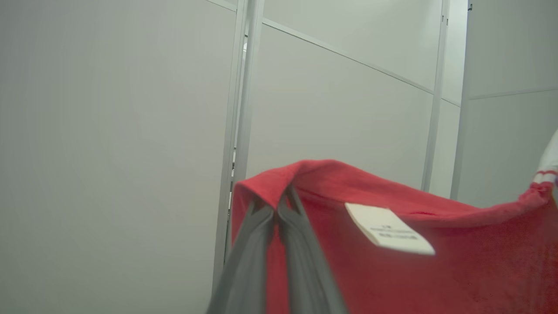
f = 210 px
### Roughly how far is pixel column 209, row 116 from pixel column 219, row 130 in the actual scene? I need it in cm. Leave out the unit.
4.5

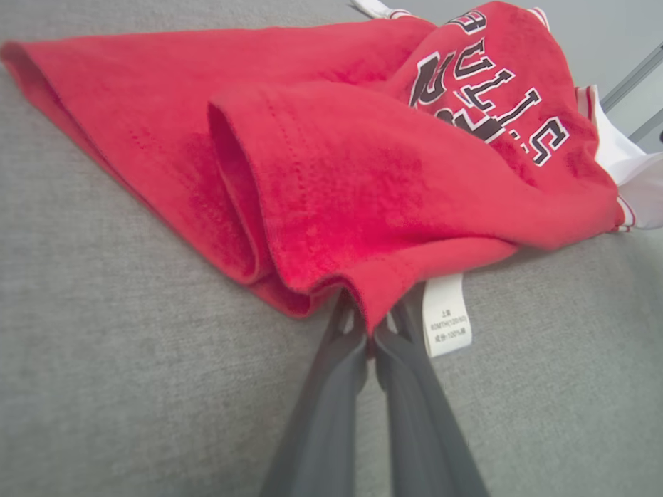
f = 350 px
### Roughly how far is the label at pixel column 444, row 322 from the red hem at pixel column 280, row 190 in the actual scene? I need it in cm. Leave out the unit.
8.0

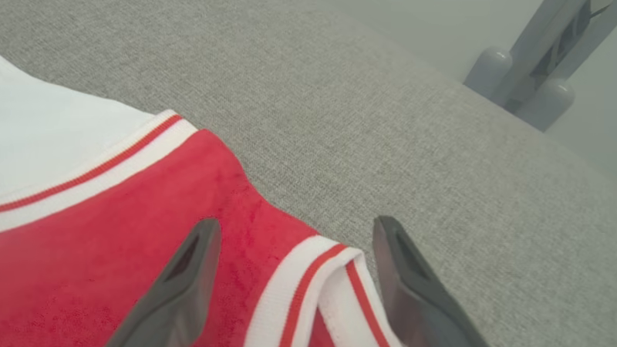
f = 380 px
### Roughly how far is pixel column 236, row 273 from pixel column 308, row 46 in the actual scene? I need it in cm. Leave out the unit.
16.4

